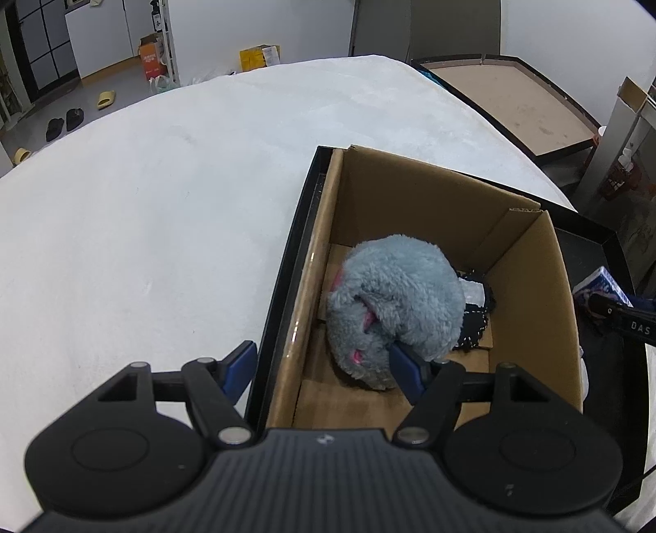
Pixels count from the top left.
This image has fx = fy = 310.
**Question:** Is pixel [488, 495] at less than 20 millimetres from the camera? (Y/N)
**Answer:** N

**Question:** Say the depth of pixel [290, 160]. Give it in mm. A rough figure will do.
**Answer:** approximately 330 millimetres

**Question:** how far away is pixel [450, 333] from the camera in this shot
Give it in mm. A rough figure will do.
**Answer:** approximately 136 millimetres

**Question:** Quick one: depth of pixel [73, 169] (mm)? A rough figure will do.
**Answer:** approximately 320 millimetres

**Question:** Guess how far pixel [393, 242] is from the lens. Give it in mm. A rough figure will do.
**Answer:** approximately 151 millimetres

**Question:** depth of pixel [549, 139]
Give it in mm. A rough figure will do.
**Answer:** approximately 445 millimetres

